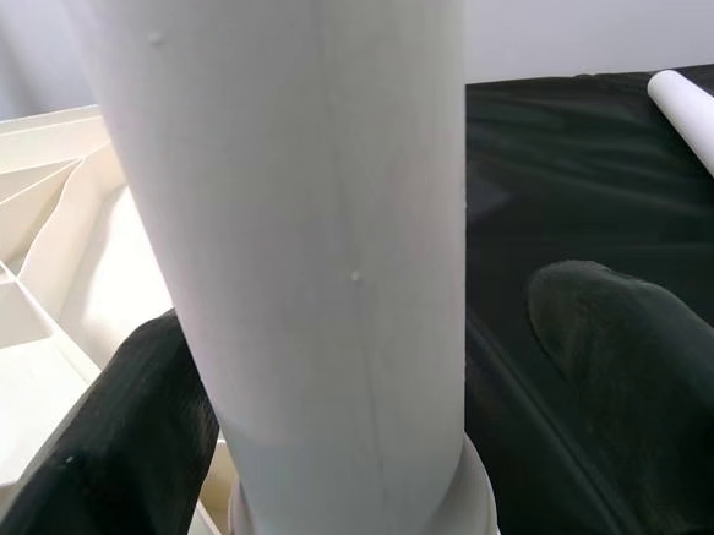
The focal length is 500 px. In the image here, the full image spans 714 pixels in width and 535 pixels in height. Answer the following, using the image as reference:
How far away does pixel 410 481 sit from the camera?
0.071 m

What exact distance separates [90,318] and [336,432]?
0.259 m

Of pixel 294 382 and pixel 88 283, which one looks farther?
pixel 88 283

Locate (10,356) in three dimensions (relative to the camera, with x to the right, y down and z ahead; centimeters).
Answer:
(-17.9, 4.6, 25.3)

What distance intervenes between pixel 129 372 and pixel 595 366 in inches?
2.63

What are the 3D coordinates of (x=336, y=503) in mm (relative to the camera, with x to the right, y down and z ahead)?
(-3, 32, 69)

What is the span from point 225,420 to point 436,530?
3.6 centimetres

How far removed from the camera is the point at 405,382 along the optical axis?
0.064 meters

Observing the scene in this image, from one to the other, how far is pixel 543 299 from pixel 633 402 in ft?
0.087

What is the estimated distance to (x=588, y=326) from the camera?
0.078m

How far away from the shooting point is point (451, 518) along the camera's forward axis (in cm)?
7.7

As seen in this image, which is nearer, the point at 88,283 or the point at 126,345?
the point at 126,345

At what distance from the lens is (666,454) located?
6.3 cm

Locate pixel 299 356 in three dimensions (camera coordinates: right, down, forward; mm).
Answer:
(-7, 11, 59)

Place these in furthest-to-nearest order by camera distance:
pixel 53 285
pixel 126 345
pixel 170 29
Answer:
pixel 53 285, pixel 126 345, pixel 170 29

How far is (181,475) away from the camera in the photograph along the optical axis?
0.066 meters

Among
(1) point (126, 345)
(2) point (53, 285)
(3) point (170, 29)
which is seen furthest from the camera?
(2) point (53, 285)

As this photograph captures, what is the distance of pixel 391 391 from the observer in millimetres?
63

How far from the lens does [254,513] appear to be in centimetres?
7.8

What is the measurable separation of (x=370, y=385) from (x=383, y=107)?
33mm

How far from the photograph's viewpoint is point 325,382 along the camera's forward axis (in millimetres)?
60

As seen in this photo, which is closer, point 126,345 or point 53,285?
point 126,345

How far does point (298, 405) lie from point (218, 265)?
2.0cm
